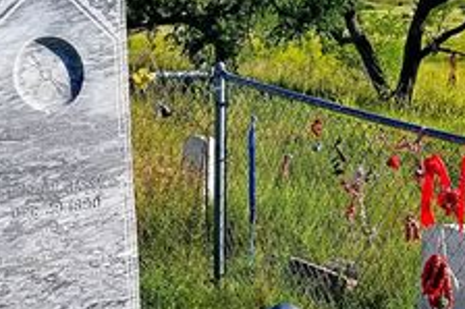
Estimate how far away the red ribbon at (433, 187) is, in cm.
440.2
